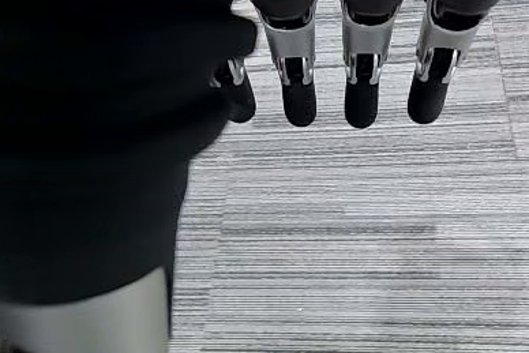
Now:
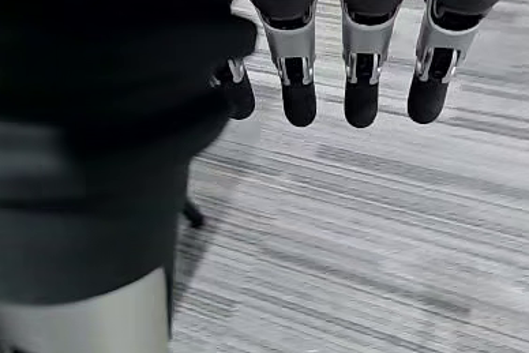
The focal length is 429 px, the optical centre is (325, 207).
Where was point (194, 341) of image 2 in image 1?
[179, 338]
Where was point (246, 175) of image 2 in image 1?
hidden
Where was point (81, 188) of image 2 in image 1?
on the gripper
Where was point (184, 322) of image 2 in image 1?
hidden
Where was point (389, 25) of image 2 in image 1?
on the gripper
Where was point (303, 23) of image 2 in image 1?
on the gripper
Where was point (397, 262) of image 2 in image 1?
[356, 204]
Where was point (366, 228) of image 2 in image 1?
[318, 181]
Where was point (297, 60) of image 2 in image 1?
on the gripper
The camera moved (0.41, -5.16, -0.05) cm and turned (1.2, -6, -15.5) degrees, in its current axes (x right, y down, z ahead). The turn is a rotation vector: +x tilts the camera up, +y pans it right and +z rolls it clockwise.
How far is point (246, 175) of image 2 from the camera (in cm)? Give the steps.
Same point in image 1: hidden, so can't triangulate
Depth ≈ 74.3 cm
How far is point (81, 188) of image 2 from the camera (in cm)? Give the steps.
Same point in image 1: it moves with the camera, so can't triangulate
Depth ≈ 5.8 cm
